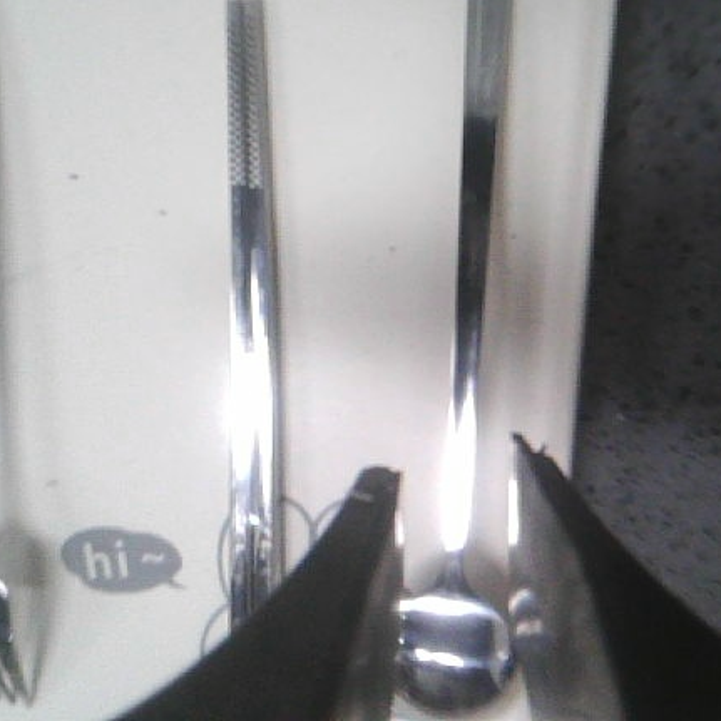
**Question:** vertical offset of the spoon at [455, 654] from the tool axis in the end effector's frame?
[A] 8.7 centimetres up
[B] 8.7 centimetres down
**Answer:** B

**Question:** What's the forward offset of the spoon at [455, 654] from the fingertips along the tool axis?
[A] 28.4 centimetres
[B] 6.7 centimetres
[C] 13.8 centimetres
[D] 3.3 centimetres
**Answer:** B

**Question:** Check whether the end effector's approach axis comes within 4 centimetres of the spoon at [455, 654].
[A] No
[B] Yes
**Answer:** A

